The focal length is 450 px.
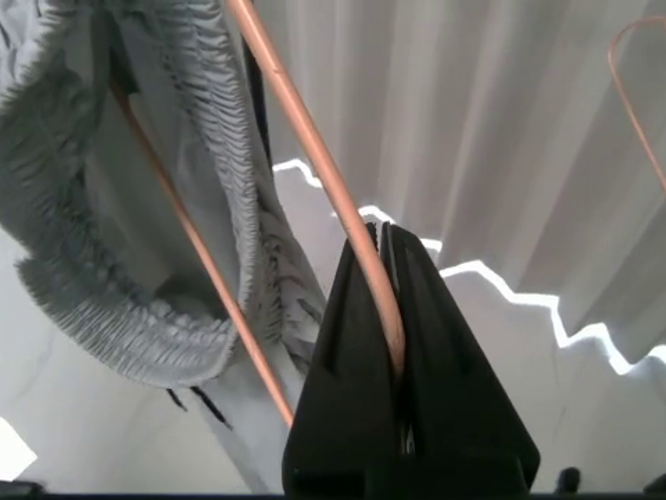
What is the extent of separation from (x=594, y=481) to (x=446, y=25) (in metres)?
1.139

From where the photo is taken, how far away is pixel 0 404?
46.18 inches

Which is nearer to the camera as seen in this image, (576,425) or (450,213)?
(576,425)

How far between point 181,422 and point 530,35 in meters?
1.230

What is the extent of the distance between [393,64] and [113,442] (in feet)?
3.962

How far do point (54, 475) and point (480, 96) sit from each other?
1.366 m

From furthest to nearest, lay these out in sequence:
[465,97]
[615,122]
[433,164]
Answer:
[433,164]
[465,97]
[615,122]

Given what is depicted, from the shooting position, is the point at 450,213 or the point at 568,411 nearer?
the point at 568,411

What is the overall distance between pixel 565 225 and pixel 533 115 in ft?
1.007

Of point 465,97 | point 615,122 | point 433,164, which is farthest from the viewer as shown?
point 433,164

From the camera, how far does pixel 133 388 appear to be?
1.207 meters

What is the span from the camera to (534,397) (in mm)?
1185

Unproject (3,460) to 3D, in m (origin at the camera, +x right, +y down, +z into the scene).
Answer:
(-0.797, 0.509, 1.081)

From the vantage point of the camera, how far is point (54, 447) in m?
1.102

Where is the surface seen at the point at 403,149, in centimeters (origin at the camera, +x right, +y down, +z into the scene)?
(21.4, -30.3, 134.7)

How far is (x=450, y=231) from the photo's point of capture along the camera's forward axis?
1.373 m

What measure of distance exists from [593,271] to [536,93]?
50.1 centimetres

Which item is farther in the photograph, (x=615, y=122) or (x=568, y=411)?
(x=568, y=411)

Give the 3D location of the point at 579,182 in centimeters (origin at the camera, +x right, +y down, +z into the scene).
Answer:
(59.2, -16.1, 104.9)

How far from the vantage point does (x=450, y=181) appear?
129.9 centimetres

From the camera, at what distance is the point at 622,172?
38.52 inches

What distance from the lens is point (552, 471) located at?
1.060 metres

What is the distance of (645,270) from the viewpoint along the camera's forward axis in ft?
3.489
